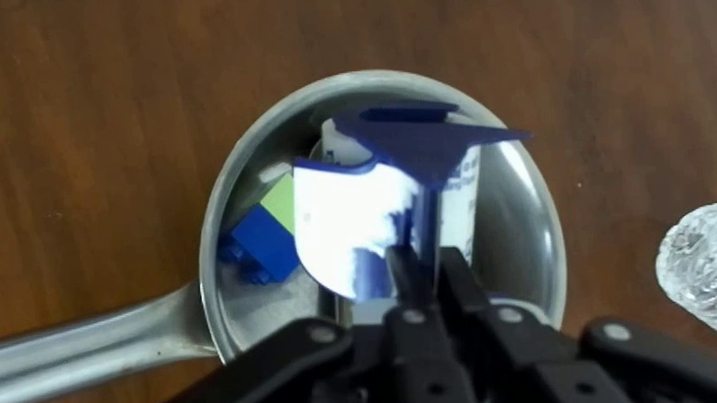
[INFO] true distance point (658,203) to point (130,224): 0.314 m.
[INFO] straight-line distance point (701,317) to point (97,104): 0.359 m.
[INFO] distance from point (81,356) to point (604,288): 0.298 m.
